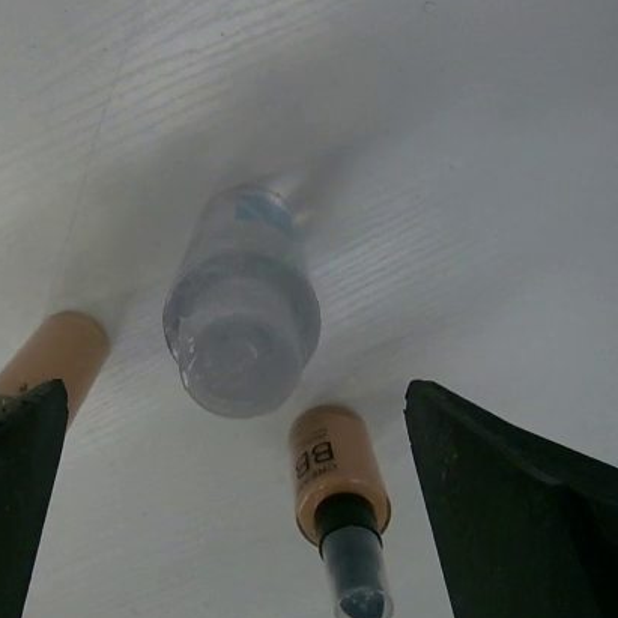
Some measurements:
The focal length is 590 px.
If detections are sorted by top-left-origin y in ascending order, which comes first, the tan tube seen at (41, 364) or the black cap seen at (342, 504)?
The tan tube.
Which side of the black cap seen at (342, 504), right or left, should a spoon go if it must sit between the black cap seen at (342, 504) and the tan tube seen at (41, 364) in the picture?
Left.
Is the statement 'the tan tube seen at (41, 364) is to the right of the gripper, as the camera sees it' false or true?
False.
